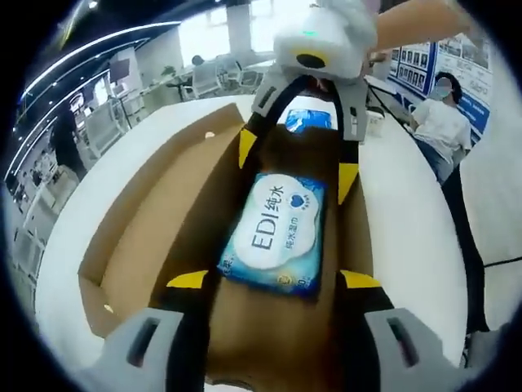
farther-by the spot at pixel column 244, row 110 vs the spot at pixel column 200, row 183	35.4 cm
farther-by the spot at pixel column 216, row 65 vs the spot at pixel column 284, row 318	202.5 cm
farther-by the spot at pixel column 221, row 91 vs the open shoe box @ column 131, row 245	270.6 cm
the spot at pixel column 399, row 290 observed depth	15.5 cm
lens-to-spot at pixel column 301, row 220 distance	16.5 cm
